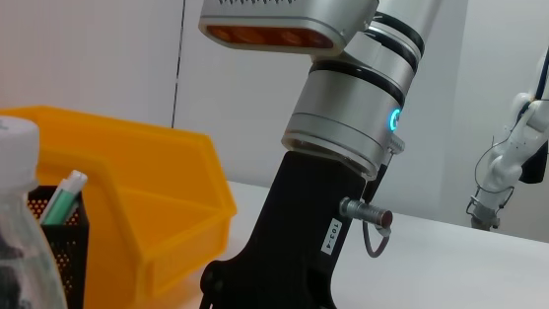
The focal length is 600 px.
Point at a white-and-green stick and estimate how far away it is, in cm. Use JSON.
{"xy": [61, 197], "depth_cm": 34.4}
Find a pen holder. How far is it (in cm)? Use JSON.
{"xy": [74, 267], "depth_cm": 30.5}
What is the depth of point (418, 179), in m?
0.823
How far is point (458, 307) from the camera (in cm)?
52.4
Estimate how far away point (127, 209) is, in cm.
39.4
